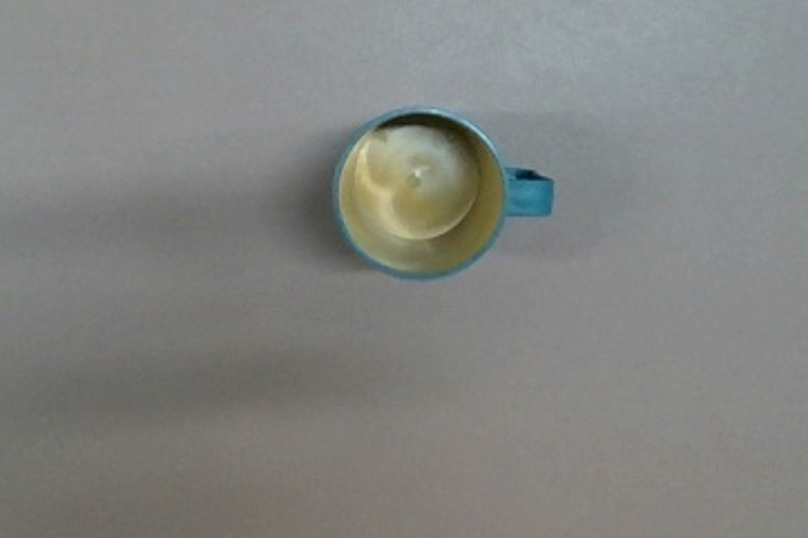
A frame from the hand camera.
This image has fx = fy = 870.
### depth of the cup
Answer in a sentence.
Relative to the camera, the cup sits at a depth of 50.6 cm.

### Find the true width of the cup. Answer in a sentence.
The cup measures 10.0 cm across.

